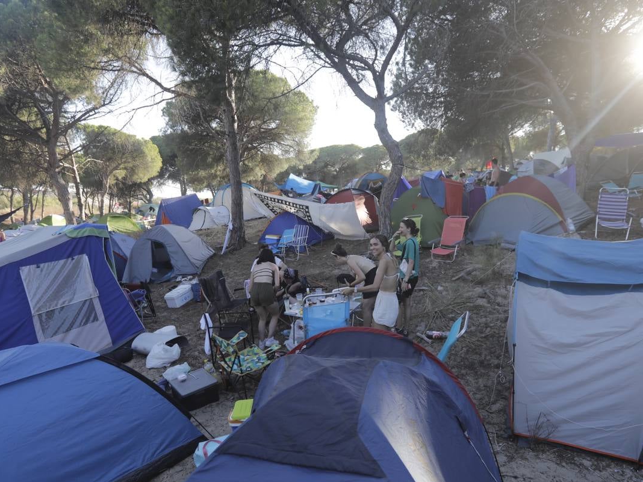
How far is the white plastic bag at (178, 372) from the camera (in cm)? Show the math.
Endpoints: (162, 377), (190, 368)
Actual span ~ 35.9 cm
Span in the image = sqrt((190 - 162)**2 + (377 - 368)**2) = 29 px
Focal length ~ 380 px
Distance = focal length * actual span / span in the image = 380 * 35.9 / 29 = 470.4 cm
